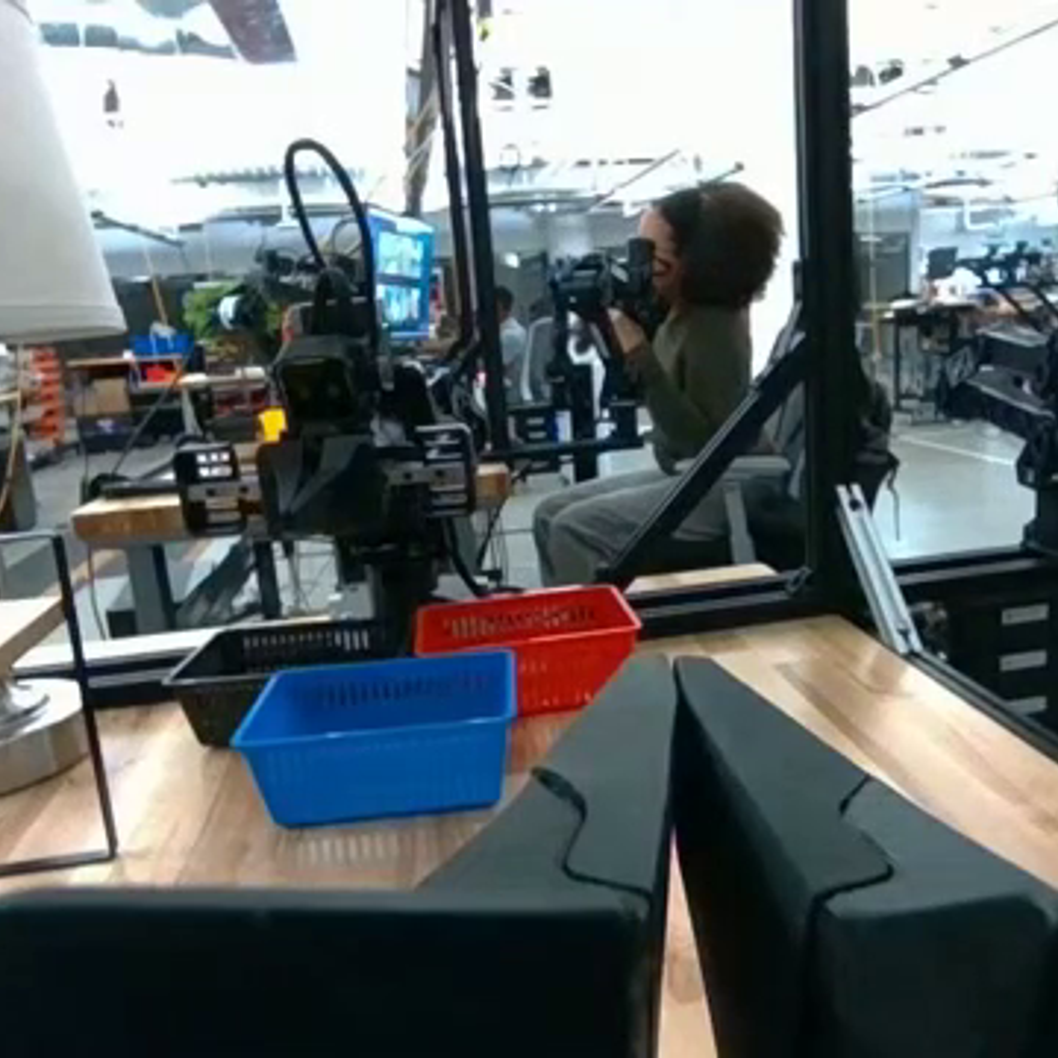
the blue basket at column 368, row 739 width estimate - 14.3 centimeters
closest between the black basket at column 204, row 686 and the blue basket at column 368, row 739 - The blue basket
